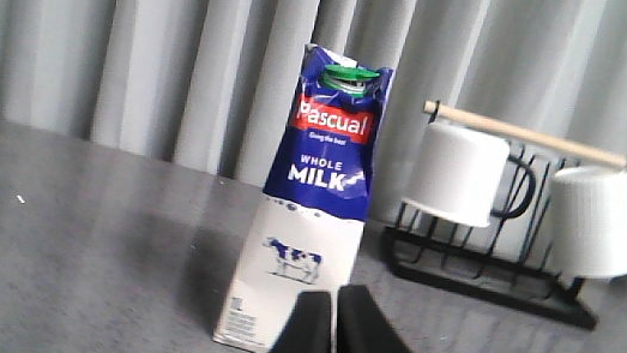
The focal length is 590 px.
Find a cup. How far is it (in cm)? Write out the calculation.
Position in the image: (592, 215)
Endpoints: (606, 168), (609, 276)
Size in the image = √((609 - 606)² + (276 - 168)²) = 108 px
True size ≈ 11.0 cm
Depth = focal length × true size / size in the image = 590 × 11.0 / 108 = 60.1 cm
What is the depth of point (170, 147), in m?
0.804
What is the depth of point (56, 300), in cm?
38.0
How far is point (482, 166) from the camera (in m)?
0.571
